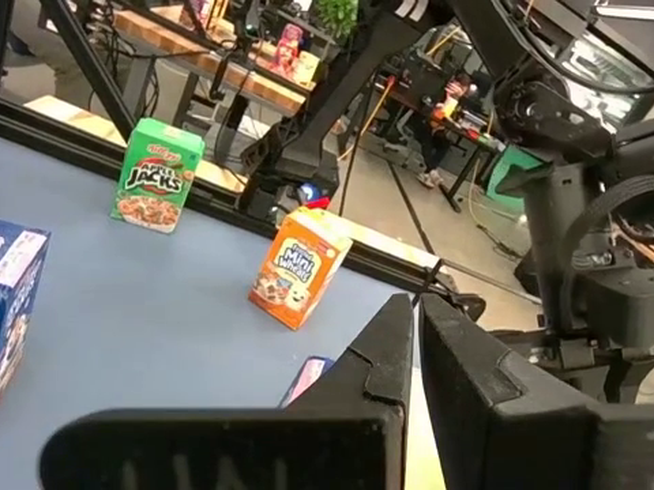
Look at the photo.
1. What depth would a depth sensor at the camera report for the green cereal box, in cm? Answer in JSON.
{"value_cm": 52.6}
2. How big is the green cereal box along its longest side, in cm? Answer in JSON.
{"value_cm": 12.9}
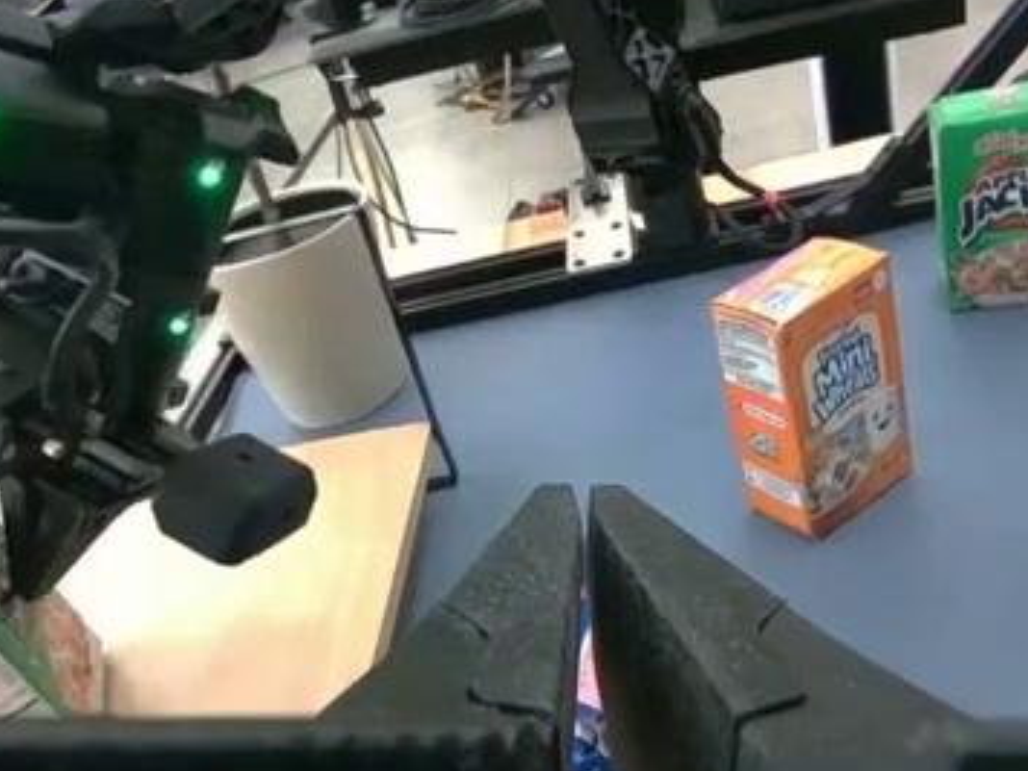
3. What depth would a depth sensor at the camera report for the orange cereal box near (807, 321), in cm? Answer in JSON.
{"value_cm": 39.3}
4. How big is the orange cereal box near (807, 321) along its longest side, in cm? Answer in JSON.
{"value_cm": 12.9}
